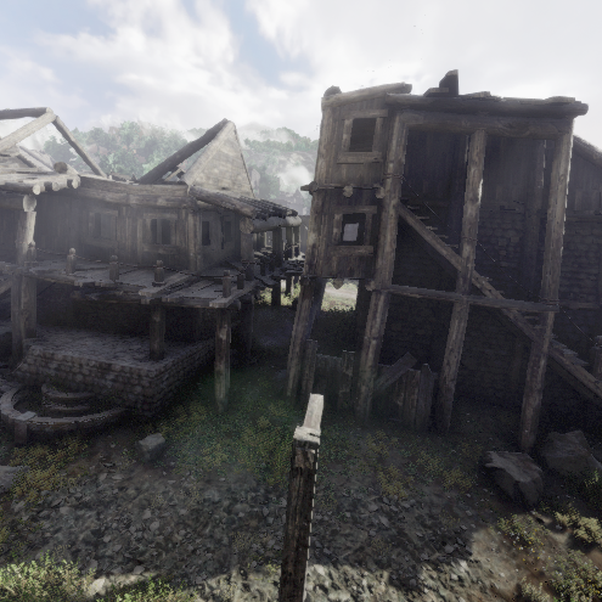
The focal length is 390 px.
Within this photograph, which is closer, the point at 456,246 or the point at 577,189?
the point at 456,246

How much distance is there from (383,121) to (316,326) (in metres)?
9.63

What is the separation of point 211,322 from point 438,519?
34.3 feet

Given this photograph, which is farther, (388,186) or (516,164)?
(516,164)

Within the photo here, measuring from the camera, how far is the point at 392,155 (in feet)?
36.8

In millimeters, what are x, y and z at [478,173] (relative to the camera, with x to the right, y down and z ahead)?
(5027, -3665, 10968)

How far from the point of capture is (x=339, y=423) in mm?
11988

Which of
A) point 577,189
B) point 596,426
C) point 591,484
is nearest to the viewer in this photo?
point 591,484

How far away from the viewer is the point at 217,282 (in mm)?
13938

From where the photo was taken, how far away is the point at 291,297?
22787 mm

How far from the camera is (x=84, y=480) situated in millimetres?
9407

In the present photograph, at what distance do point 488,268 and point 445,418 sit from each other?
208 inches

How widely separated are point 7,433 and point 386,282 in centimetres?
1121

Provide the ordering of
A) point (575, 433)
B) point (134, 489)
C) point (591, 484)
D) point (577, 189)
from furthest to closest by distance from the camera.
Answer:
1. point (577, 189)
2. point (575, 433)
3. point (591, 484)
4. point (134, 489)

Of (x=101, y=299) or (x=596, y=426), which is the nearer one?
(x=101, y=299)

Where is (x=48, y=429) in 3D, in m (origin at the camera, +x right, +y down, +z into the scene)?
(-6.62, 3.33, 10.25)

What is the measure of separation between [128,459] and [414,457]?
7582 mm

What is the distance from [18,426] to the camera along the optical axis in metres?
10.3

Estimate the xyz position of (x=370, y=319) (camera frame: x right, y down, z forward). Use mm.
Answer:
(2076, 503, 11918)

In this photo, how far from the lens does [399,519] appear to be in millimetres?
9283

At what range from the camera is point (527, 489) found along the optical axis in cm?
1013

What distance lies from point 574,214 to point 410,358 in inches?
286

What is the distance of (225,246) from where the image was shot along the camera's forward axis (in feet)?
54.9
